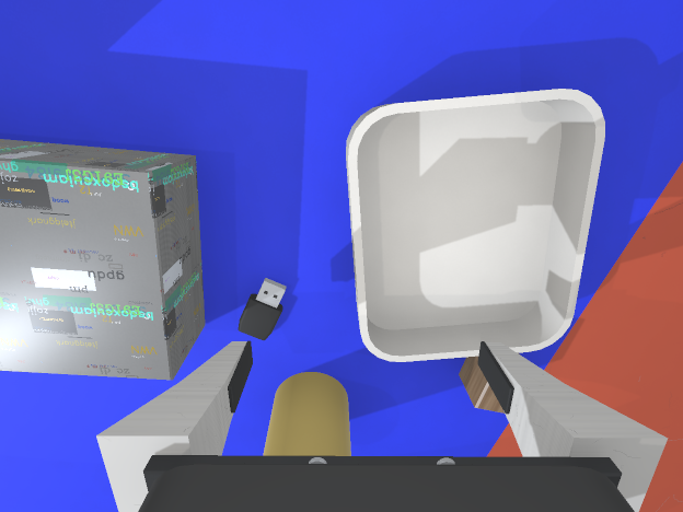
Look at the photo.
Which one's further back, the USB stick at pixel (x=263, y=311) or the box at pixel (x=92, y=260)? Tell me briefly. The USB stick, by depth.
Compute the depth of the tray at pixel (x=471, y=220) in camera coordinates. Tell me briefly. Estimated at 7.2 inches.
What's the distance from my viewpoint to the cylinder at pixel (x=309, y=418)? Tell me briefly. 7.3 inches from the camera.
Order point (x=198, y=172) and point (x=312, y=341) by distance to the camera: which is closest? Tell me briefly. Point (x=198, y=172) is closest.
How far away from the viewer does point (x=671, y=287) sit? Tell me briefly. It's roughly 8.0 inches from the lens.
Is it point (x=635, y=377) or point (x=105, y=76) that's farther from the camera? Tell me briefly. Point (x=635, y=377) is deeper.
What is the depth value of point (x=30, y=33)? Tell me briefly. Estimated at 6.0 inches.
